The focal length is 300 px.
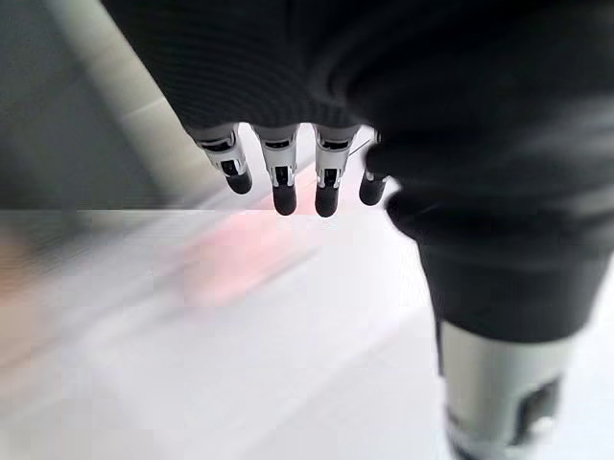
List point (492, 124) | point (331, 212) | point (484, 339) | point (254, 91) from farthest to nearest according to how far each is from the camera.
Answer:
point (331, 212)
point (484, 339)
point (254, 91)
point (492, 124)

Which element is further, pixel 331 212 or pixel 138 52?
pixel 331 212

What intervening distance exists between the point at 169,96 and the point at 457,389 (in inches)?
6.15

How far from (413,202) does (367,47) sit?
0.040 m

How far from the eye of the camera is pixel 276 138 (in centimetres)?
13.2

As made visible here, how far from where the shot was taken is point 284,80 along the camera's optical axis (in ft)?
0.226

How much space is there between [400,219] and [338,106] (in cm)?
3.5

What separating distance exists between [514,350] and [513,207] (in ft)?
0.157

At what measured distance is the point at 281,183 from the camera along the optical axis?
0.188 meters

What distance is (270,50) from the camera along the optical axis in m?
0.060

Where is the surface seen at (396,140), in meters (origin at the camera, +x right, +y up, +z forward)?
(0.019, 0.024, 0.068)

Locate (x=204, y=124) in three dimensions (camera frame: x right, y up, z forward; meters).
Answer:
(-0.033, 0.038, 0.092)

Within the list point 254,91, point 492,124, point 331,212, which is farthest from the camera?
point 331,212

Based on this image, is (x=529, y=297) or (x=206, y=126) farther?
(x=206, y=126)

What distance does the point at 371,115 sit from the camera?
67 mm

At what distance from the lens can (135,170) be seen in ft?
2.583

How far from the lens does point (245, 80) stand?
69 millimetres

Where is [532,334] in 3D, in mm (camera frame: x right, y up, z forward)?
(58, -23, 79)

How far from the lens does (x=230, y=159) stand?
5.54 inches

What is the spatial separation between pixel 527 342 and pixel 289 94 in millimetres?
91

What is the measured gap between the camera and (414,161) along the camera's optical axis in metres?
0.067

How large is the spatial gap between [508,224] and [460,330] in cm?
5.8
